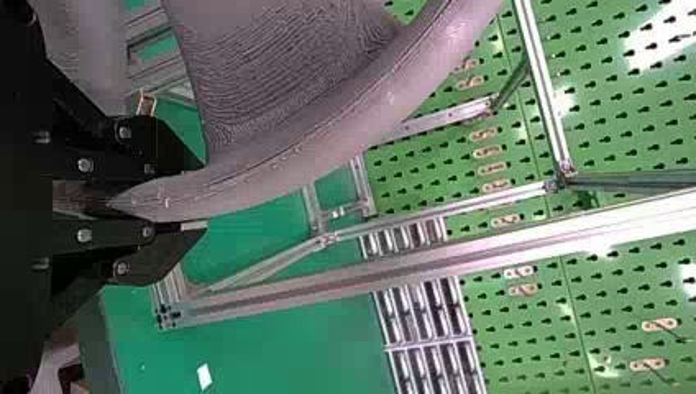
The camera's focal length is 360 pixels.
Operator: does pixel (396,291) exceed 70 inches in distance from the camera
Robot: nope
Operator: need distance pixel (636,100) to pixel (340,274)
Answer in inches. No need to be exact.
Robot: 41 inches
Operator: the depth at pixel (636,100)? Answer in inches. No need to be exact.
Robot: 35 inches
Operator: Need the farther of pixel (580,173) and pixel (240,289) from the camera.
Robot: pixel (580,173)
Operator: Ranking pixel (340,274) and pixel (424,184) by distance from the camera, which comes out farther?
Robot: pixel (424,184)
